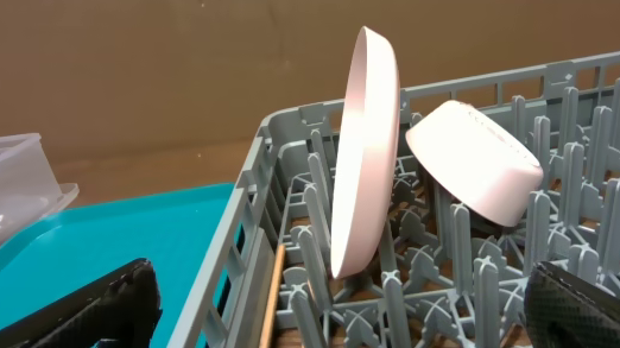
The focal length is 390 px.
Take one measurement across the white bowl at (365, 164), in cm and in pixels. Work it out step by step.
Physical size ≈ 14.8 cm
Opposite edges: (351, 273), (382, 37)
Size in the image = √((382 - 351)² + (273 - 37)²) = 238 px
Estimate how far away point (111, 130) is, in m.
0.676
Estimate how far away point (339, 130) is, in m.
0.463
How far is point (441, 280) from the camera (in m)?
0.300
